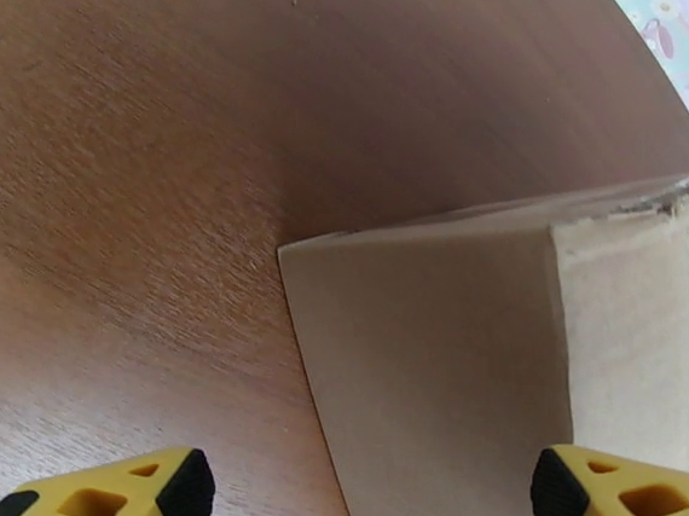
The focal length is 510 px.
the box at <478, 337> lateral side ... right
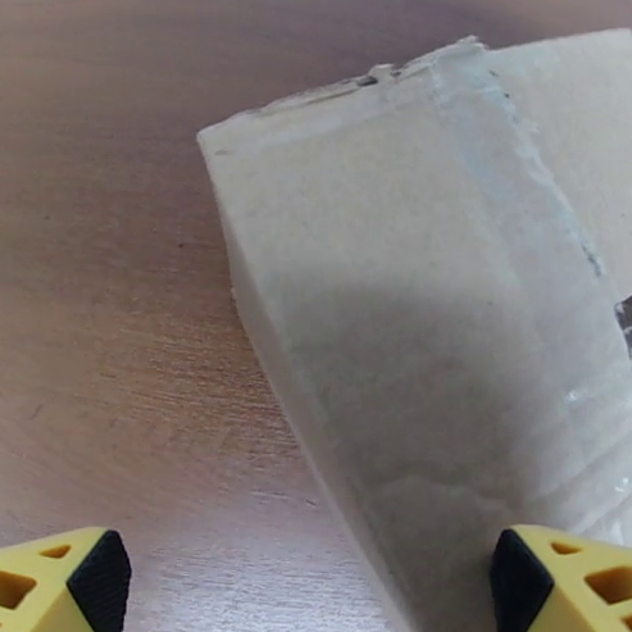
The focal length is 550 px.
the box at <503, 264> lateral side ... right
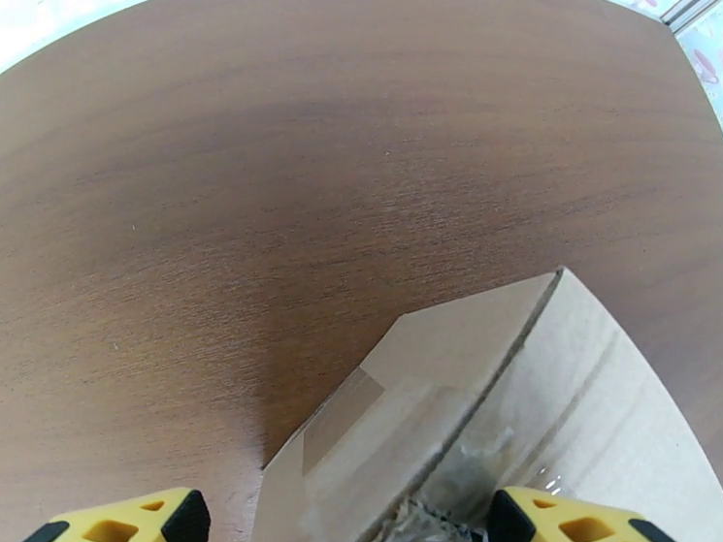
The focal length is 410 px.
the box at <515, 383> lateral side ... right
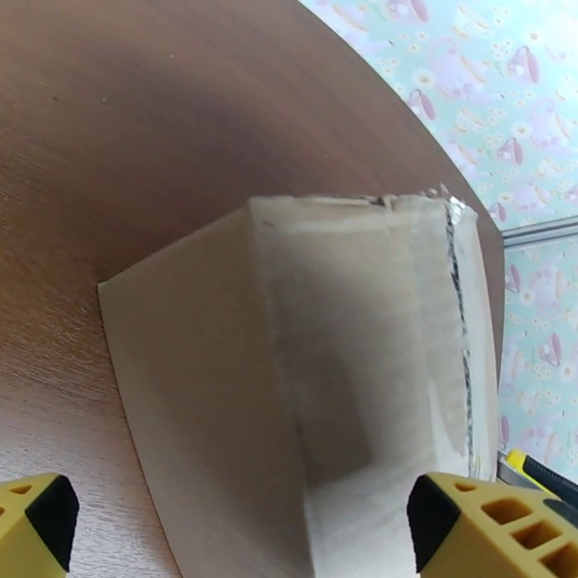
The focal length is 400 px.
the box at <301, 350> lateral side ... right
